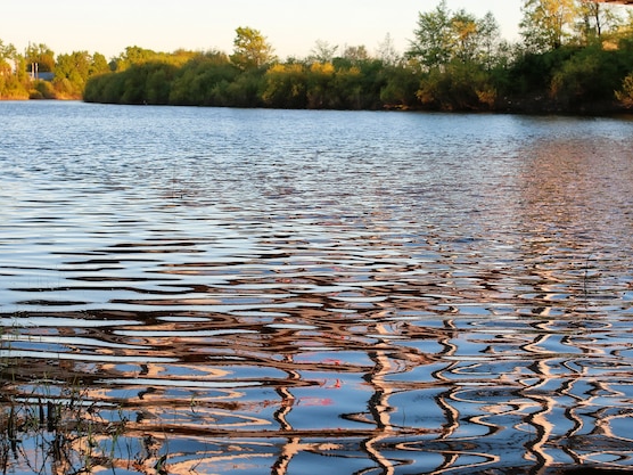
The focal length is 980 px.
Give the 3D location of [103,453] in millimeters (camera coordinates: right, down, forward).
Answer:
(-1000, 1013, 4602)

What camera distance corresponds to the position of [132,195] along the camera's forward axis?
18.2 meters

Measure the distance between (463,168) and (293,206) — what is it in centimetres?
1049

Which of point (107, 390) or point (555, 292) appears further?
point (555, 292)

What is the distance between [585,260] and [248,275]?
12.6 feet

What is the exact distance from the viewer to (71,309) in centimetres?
802

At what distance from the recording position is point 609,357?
6.58 metres

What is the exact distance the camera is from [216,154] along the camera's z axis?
3208 centimetres

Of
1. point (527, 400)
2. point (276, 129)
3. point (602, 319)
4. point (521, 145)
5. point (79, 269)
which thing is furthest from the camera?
point (276, 129)

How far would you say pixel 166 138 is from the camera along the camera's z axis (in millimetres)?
42759

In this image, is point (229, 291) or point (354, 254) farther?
point (354, 254)

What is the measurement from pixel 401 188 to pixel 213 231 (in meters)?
7.66

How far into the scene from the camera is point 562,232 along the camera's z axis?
13.5 meters

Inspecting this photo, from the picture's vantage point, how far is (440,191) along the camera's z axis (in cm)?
1946

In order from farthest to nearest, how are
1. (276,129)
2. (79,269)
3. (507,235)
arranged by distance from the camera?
(276,129) > (507,235) > (79,269)

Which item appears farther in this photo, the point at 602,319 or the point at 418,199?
the point at 418,199

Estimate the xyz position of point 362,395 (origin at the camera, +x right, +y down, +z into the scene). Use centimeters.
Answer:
(26, 91, 563)

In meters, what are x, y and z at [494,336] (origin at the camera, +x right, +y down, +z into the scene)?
(1.30, 0.72, 7.16)

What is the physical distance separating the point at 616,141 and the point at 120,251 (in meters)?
30.2

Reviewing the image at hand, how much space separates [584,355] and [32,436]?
366cm

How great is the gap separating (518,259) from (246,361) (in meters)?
5.46

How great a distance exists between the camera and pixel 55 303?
8242mm

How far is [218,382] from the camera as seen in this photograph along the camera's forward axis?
5.90 m
